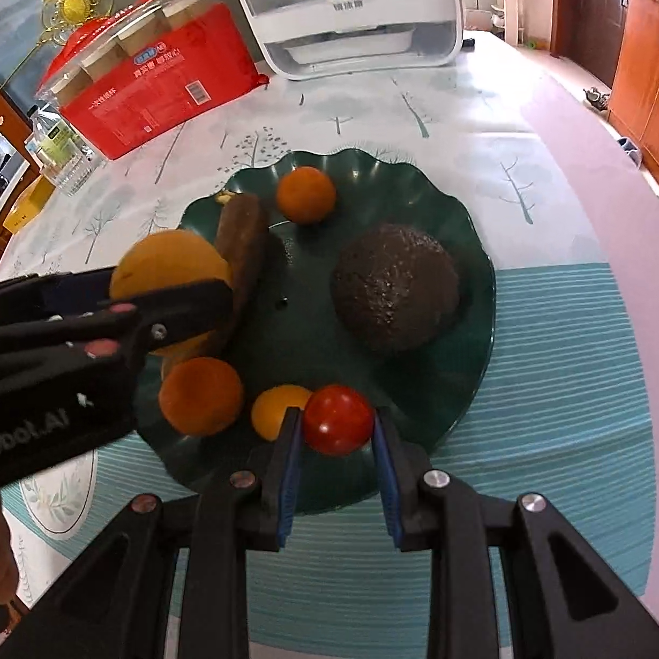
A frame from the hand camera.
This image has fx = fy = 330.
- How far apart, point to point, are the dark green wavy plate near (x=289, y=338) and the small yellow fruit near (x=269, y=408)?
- 0.050 m
